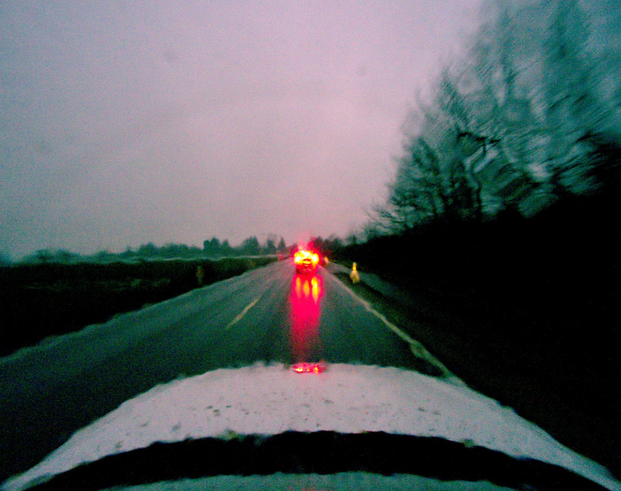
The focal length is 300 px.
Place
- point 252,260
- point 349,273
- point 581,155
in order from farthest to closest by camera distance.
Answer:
point 252,260 > point 349,273 > point 581,155

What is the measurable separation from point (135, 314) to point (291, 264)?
14668mm

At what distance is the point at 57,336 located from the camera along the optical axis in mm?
6400

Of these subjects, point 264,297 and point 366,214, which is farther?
point 366,214

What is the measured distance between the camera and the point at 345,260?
16480 mm

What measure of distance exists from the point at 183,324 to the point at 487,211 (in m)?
13.5

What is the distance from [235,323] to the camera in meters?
6.58

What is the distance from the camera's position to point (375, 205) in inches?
1271

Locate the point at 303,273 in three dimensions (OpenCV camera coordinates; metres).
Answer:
(-0.58, 2.12, 22.53)

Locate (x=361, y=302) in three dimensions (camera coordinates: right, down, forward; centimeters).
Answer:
(158, 176, 928)

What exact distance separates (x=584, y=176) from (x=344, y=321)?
23.9 ft

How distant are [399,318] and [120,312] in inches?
330

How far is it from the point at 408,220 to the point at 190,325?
55.4 ft

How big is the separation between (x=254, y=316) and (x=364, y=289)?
711 centimetres

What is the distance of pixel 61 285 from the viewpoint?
98.4 feet

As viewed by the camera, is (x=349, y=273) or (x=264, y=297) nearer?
(x=264, y=297)

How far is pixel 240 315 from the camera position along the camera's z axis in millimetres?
7325

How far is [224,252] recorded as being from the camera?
34.2 m

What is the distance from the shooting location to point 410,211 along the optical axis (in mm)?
21003

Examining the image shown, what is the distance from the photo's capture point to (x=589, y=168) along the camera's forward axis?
9.16 m

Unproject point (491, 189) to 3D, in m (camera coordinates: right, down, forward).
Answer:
(8.39, -2.56, 14.08)

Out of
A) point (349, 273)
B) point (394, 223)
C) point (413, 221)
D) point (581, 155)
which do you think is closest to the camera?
point (581, 155)

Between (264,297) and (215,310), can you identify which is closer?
(215,310)
